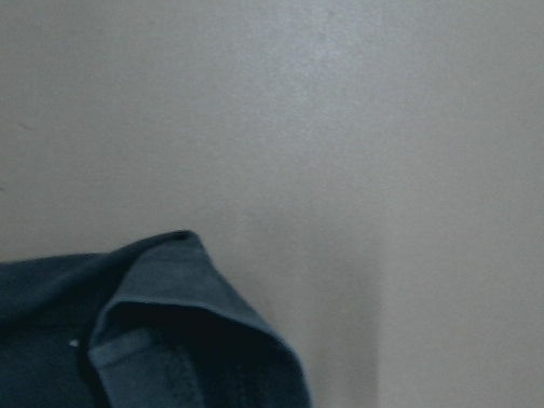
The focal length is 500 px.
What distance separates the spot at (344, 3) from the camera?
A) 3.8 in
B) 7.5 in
B
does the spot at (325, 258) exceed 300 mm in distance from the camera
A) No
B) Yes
A
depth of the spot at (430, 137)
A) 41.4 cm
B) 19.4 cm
B
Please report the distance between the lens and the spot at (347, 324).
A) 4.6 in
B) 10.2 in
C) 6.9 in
C
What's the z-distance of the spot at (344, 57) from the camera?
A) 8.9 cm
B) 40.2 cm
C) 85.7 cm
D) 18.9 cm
D
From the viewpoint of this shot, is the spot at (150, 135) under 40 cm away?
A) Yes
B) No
A
